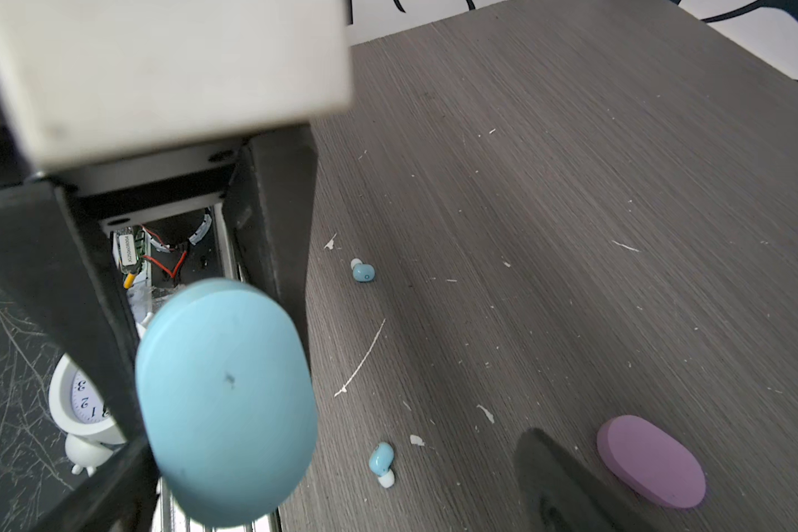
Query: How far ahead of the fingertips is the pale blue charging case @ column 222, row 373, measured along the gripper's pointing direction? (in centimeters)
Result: Approximately 0.8 cm
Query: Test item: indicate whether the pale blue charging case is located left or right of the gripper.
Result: Left
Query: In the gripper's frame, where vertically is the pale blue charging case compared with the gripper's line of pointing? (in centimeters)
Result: Up by 1.5 cm
